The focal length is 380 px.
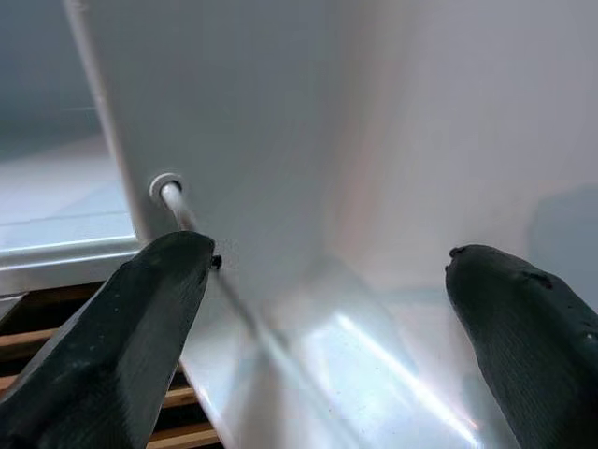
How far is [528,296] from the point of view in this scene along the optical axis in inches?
2.74

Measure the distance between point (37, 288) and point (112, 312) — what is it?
8.53 inches

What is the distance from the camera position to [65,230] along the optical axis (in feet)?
0.834

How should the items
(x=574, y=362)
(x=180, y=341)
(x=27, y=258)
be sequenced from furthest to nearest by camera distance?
(x=27, y=258)
(x=180, y=341)
(x=574, y=362)

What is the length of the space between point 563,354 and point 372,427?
3.37 inches

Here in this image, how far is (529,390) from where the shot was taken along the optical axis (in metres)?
0.070

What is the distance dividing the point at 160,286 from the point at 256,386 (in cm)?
8.5

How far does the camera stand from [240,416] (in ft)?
0.419

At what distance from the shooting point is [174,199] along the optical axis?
99 mm

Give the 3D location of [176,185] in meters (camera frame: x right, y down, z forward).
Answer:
(-0.033, -0.009, 0.101)

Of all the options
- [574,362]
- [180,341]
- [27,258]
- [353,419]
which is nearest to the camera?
[574,362]

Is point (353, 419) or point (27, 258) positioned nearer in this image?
point (353, 419)

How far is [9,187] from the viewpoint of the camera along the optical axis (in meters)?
0.293

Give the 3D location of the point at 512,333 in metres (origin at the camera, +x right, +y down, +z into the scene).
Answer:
(0.042, 0.023, 0.074)

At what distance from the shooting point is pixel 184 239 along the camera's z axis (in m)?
0.090

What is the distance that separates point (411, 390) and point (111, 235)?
0.672ft

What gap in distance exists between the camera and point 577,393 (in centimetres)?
6.0

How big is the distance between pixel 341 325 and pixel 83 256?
173 millimetres

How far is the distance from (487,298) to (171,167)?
83mm

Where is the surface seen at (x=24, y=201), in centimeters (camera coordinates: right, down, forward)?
(-20.4, -1.3, 27.9)

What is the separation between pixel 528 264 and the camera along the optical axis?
0.266 ft

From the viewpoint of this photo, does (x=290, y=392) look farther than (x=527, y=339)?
Yes

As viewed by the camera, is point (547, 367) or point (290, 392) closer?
point (547, 367)
